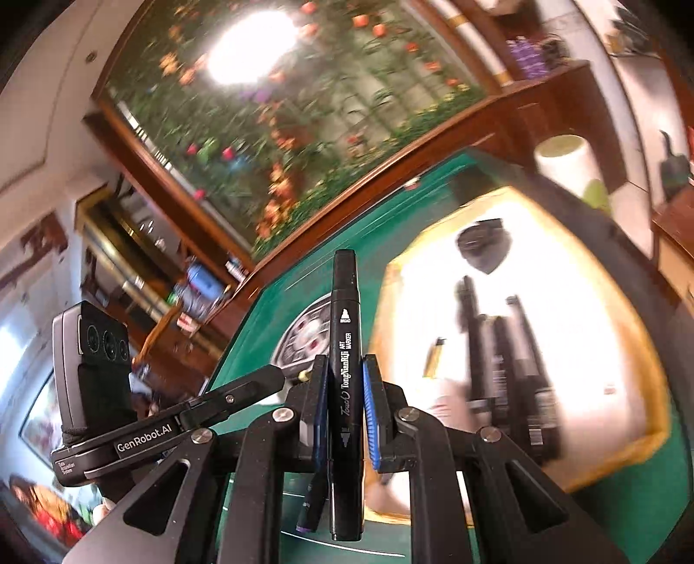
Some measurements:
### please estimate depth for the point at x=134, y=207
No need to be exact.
It's roughly 325 centimetres from the lens.

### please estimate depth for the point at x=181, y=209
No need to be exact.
It's roughly 159 centimetres from the lens.

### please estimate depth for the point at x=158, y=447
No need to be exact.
It's roughly 8 centimetres from the lens.

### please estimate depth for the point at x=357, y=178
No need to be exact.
It's roughly 134 centimetres from the lens.

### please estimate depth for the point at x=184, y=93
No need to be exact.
It's roughly 106 centimetres from the lens.

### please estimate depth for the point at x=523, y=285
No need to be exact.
It's roughly 20 centimetres from the lens.

